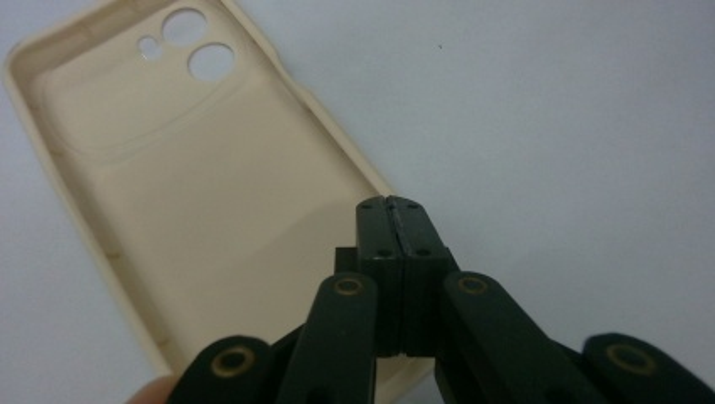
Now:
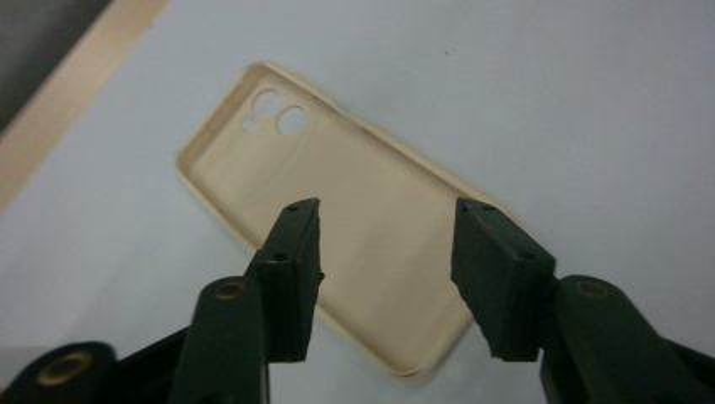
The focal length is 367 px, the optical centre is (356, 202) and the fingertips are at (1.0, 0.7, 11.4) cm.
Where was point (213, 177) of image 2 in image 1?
[65, 104]
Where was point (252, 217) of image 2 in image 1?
[105, 176]
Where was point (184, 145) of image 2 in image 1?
[36, 39]
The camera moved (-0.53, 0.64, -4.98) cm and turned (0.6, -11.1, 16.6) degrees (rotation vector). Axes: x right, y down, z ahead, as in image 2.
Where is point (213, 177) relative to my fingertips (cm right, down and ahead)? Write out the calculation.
Match in image 1: (65, 104)
Lens distortion: small
With the camera's turn undone = (65, 104) rotated by (-0.6, 11.1, -16.6) degrees = (154, 187)
Parallax in x = 154 - 213 = -59 px
Pixels from centre = 154 - 356 = -202 px
Depth = (focal length * move right - pixels from centre * move ahead) / parallax = (367 * (-0.53) - (-202) * (-4.98)) / (-59) = (-194.51 - 1005.96) / (-59) = -1200.47 / (-59) = 20.3 cm
Right of the camera = (x - centre x) * depth / focal length = (213 - 356) * 20.3 / 367 = -7.9 cm
Down from the camera = (y - centre y) * depth / focal length = (177 - 202) * 20.3 / 367 = -1.4 cm
From the fingertips = (right, down, depth) - fingertips = (-7.9, -1.4, 20.3) - (1.0, 0.7, 11.4) = (-8.9, -2.1, 8.9) cm
Would closing now pinch that exact spot? no
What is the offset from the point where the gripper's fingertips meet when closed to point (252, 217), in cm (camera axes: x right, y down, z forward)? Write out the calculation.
Match in image 1: (105, 176)
Lens distortion: small
With the camera's turn undone = (105, 176) rotated by (-0.6, 11.1, -16.6) degrees = (201, 238)
Parallax in x = 201 - 252 = -51 px
Pixels from centre = 201 - 356 = -155 px
Depth = (focal length * move right - pixels from centre * move ahead) / parallax = (367 * (-0.53) - (-155) * (-4.98)) / (-51) = (-194.51 - 771.9) / (-51) = -966.41 / (-51) = 18.9 cm
Right of the camera = (x - centre x) * depth / focal length = (252 - 356) * 18.9 / 367 = -5.4 cm
Down from the camera = (y - centre y) * depth / focal length = (217 - 202) * 18.9 / 367 = 0.8 cm
From the fingertips = (right, down, depth) - fingertips = (-5.4, 0.8, 18.9) - (1.0, 0.7, 11.4) = (-6.4, 0.1, 7.5) cm
Would closing now pinch that exact spot? no
